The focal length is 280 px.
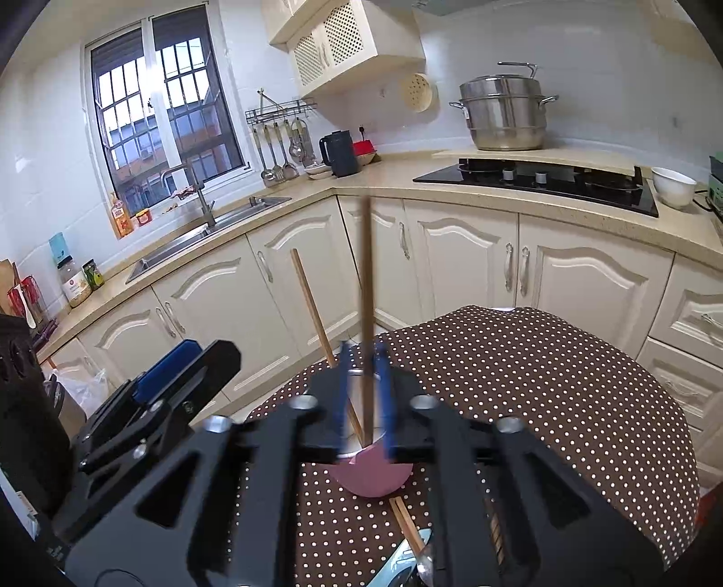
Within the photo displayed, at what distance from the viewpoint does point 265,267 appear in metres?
1.078

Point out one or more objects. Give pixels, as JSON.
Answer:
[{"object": "dark wooden chopstick", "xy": [367, 289]}]

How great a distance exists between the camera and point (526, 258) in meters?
0.609

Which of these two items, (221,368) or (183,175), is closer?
(221,368)

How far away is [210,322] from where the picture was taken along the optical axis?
38.66 inches

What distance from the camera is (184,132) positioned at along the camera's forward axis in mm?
1217

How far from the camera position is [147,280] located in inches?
31.32

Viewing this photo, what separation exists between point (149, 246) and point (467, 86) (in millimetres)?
1621

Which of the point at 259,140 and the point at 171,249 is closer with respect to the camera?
the point at 171,249

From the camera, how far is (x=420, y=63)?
105.3 cm

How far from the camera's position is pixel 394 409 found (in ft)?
0.260

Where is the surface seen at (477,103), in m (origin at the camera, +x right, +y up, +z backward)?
(0.348, 0.535, -0.676)

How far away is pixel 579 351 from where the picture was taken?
0.271 meters

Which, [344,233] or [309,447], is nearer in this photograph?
[309,447]

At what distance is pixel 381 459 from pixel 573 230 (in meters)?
0.590

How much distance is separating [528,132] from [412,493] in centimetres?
89.8

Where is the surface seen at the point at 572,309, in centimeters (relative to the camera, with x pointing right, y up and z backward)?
(52.0, -7.4, -54.8)

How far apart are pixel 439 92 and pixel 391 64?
275mm
